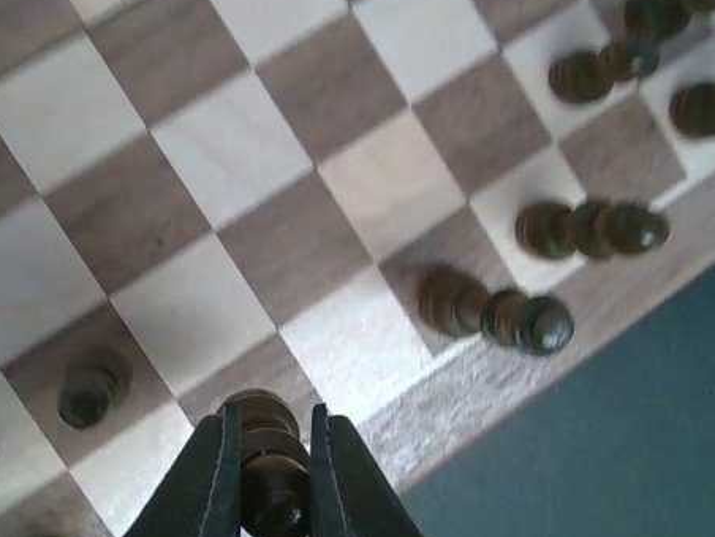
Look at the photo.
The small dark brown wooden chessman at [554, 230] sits 0.15m from the camera.
